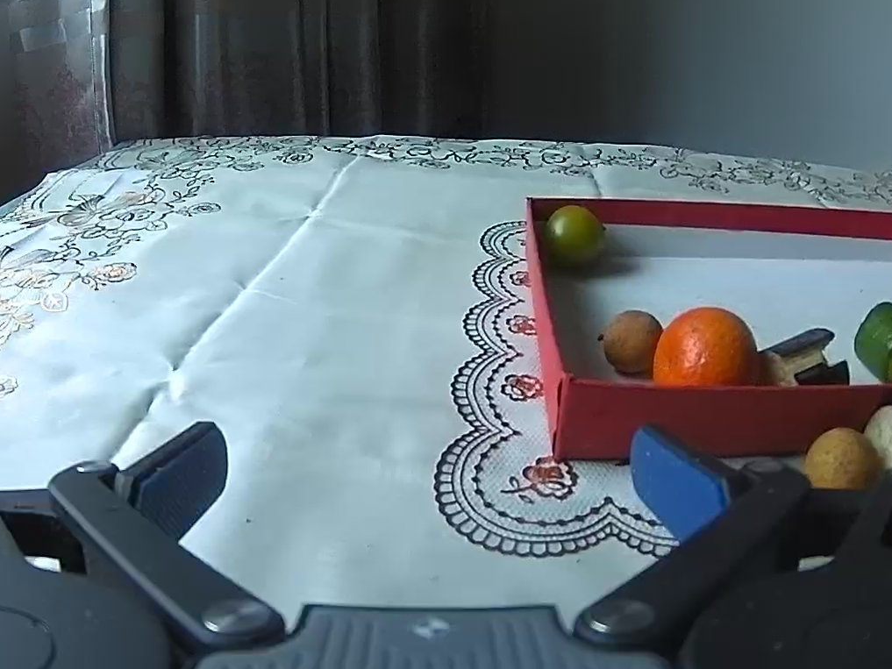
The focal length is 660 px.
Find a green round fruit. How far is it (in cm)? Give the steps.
Location: (573, 232)
Endpoints: (574, 204), (574, 266)
Span in pixels = 266 - 204 = 62 px
Real span ≈ 3.4 cm
Distance = focal length × real span / span in pixels = 660 × 3.4 / 62 = 36.2 cm
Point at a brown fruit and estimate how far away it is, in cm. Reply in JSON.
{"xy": [841, 458], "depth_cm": 17.9}
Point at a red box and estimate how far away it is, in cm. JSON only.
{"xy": [773, 259], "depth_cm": 36.5}
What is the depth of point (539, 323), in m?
0.27
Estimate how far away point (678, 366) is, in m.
0.22
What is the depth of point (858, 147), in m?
0.96
